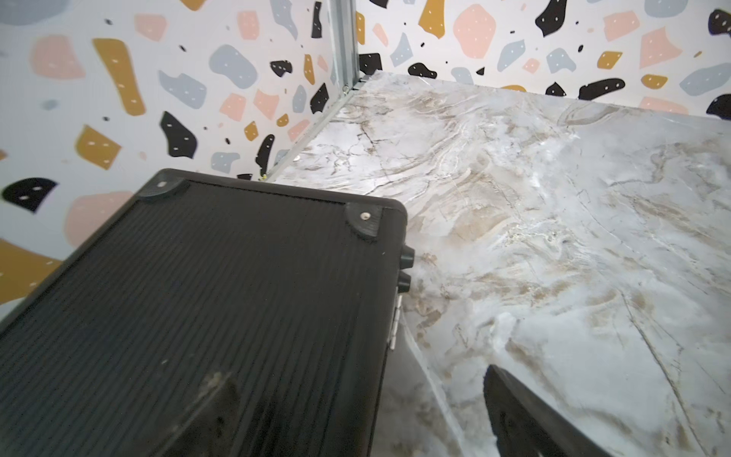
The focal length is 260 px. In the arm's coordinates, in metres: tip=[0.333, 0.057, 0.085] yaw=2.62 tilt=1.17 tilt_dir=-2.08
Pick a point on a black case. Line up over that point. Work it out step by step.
Black case: pixel (234, 277)
Where the gripper would land: (362, 392)
Gap right in the image ≈ -0.070 m
Gap up in the image ≈ 0.053 m
Image right, in the arm's axes = (cos(yaw), sin(yaw)) = (cos(2.62), sin(2.62)) = (-0.867, 0.498)
Image up, in the arm's axes = (-sin(yaw), cos(yaw)) = (-0.498, -0.867)
Move = gap right × image right + gap up × image up = -0.070 × (-0.867, 0.498) + 0.053 × (-0.498, -0.867) = (0.034, -0.081) m
New position = tip + move = (0.333, 0.057) + (0.034, -0.081) = (0.367, -0.024) m
Distance to move = √(0.034² + (-0.081)²) = 0.088 m
Already lined up (within 0.02 m)? 0.088 ≥ 0.02, so no
